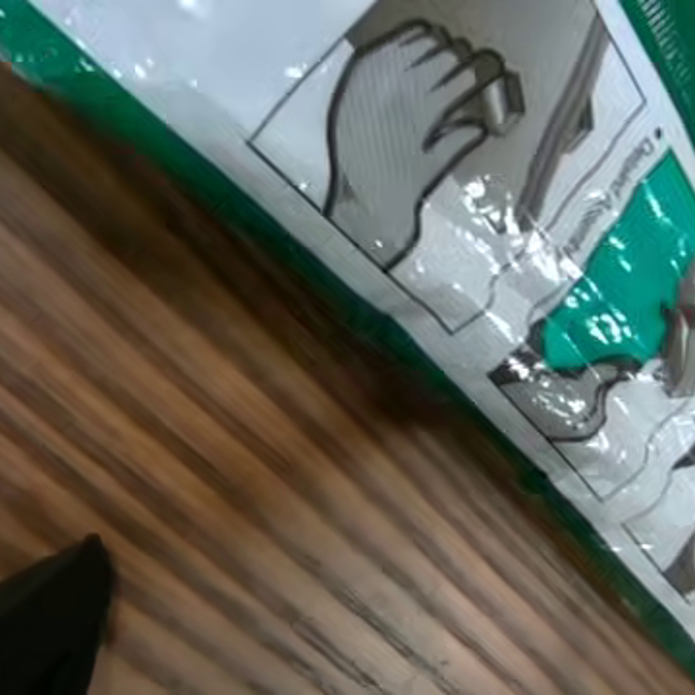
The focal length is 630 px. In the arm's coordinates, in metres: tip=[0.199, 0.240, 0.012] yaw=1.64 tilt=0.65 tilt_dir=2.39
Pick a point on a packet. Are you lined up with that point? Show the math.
Packet: pixel (570, 251)
Where the gripper would land if it went straight down: (339, 531)
Offset right in the image ≈ 0.023 m
Offset up in the image ≈ 0.049 m
Image right, in the arm's axes = (cos(yaw), sin(yaw)) = (cos(1.64), sin(1.64)) = (-0.069, 0.998)
Image up, in the arm's axes = (-sin(yaw), cos(yaw)) = (-0.998, -0.069)
Move = offset right × image right + offset up × image up = 0.023 × (-0.069, 0.998) + 0.049 × (-0.998, -0.069) = (-0.050, 0.020) m
New position = tip + move = (0.199, 0.240) + (-0.050, 0.020) = (0.149, 0.260) m
Length of the move = √((-0.050)² + 0.020²) = 0.054 m
Lined up (within 0.02 m)? 0.054 ≥ 0.02, so no
